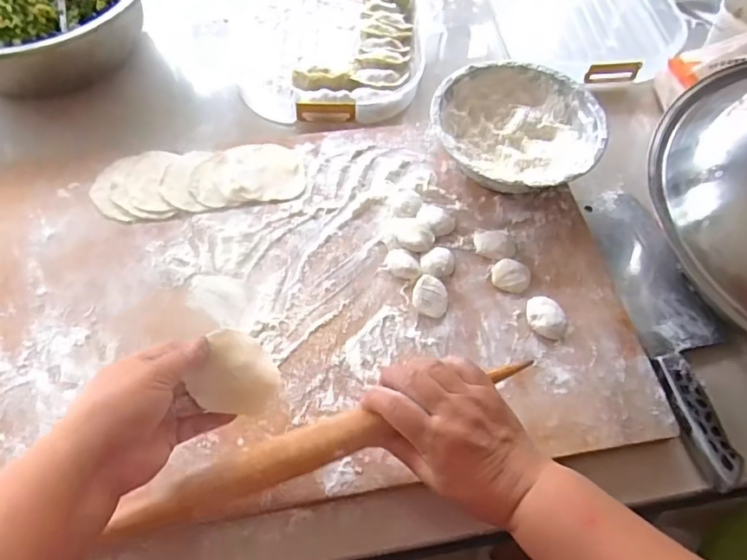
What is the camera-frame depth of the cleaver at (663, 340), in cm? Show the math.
Edges: (610, 191), (739, 482)
Actual span across the line of sight ≈ 28.6 cm
Span in the image = √((739 − 610)² + (482 − 191)²) = 318 px
Focal length ≈ 550 px
Depth = focal length × actual span / span in the image = 550 × 28.6 / 318 = 49.5 cm
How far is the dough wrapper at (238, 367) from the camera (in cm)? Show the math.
Edges: (184, 378), (280, 378)
Actual span across the line of sight ≈ 6.9 cm
Span in the image = 280 − 184 = 96 px
Depth = focal length × actual span / span in the image = 550 × 6.9 / 96 = 39.5 cm
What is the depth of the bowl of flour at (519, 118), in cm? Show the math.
Edges: (430, 124), (607, 124)
Actual span across the line of sight ≈ 17.7 cm
Span in the image = 607 − 430 = 177 px
Depth = focal length × actual span / span in the image = 550 × 17.7 / 177 = 55.0 cm
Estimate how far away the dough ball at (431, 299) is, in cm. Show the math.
Edges: (429, 274), (429, 317)
Actual span across the line of sight ≈ 3.7 cm
Span in the image = 317 − 274 = 43 px
Depth = focal length × actual span / span in the image = 550 × 3.7 / 43 = 47.3 cm
